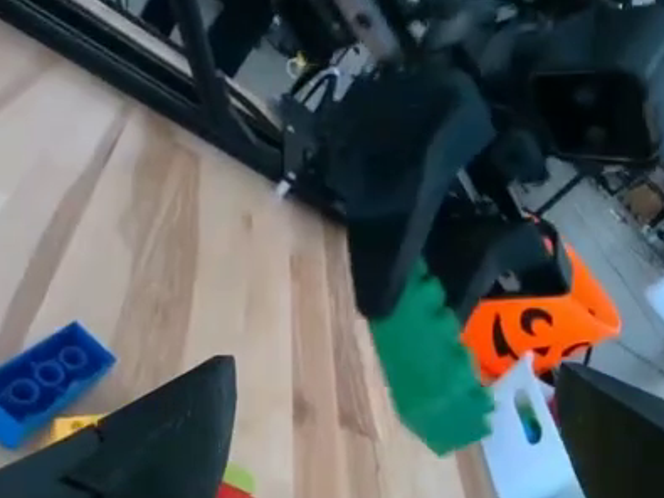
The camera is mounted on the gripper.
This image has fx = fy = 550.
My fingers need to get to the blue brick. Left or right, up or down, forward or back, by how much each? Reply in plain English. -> To land the fingertips on the blue brick, translate the gripper 0.168 m left, 0.084 m down and 0.127 m forward.
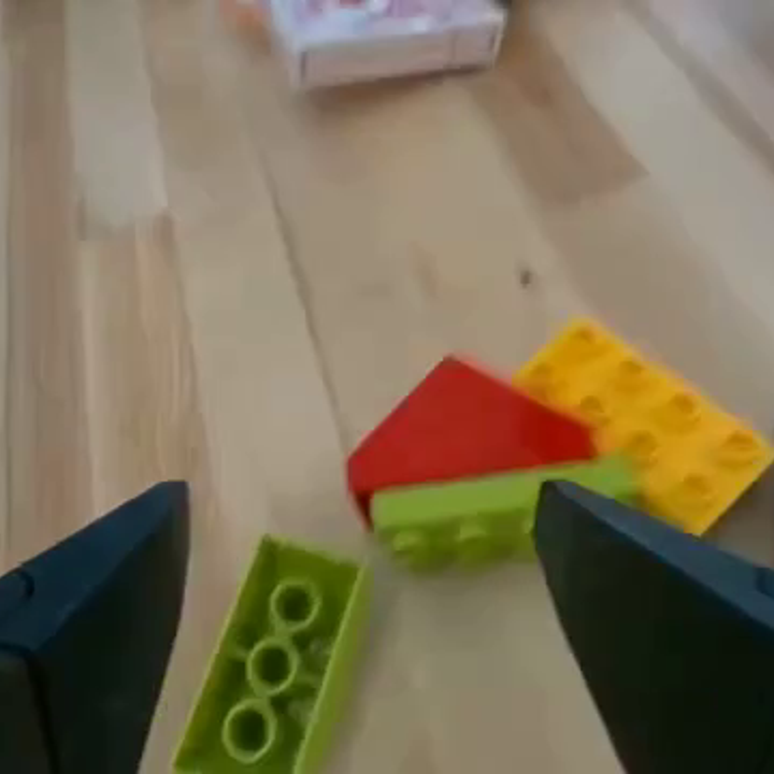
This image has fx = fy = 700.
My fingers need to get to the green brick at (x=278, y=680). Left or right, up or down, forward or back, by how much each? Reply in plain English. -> To land the fingertips on the green brick at (x=278, y=680), translate the gripper 0.019 m left, 0.076 m down and 0.048 m forward.
